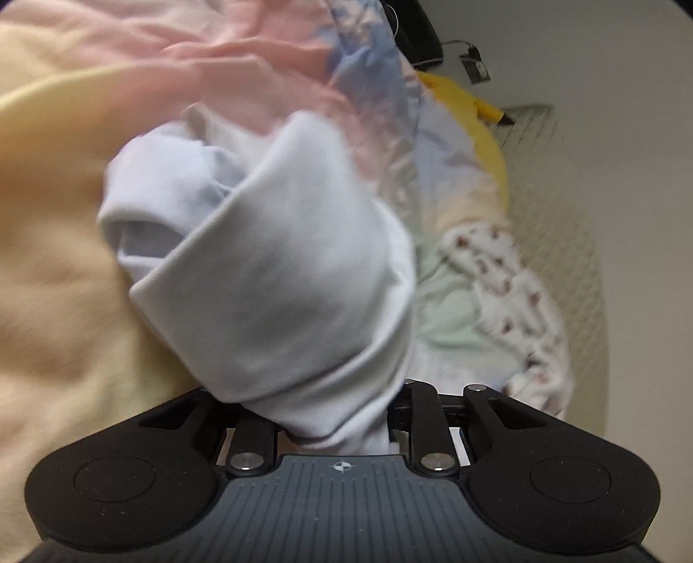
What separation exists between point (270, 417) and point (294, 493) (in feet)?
0.103

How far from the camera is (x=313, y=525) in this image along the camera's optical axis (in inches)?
1.73

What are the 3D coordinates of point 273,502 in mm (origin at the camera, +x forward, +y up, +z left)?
(49, -38, 13)

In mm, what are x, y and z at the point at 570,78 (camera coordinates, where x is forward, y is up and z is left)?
(815, 827, -882)

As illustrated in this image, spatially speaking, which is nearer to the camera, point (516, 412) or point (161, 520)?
point (161, 520)

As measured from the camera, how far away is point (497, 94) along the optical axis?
0.953 m

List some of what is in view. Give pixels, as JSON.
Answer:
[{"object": "pastel bedspread", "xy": [87, 260]}, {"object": "pale grey-white garment", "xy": [277, 277]}, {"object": "white patterned cloth", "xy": [507, 277]}]

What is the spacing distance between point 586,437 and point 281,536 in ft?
0.241

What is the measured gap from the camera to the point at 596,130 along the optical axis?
788 millimetres

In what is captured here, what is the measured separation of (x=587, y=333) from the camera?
747 millimetres

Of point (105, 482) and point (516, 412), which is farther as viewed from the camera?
point (516, 412)

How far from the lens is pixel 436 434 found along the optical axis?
0.239ft

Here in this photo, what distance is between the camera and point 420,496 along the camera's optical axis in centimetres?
5.1

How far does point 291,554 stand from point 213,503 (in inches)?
0.76

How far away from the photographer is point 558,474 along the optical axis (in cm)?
4.9

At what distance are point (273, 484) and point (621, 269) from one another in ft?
3.726

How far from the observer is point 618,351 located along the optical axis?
0.735 m
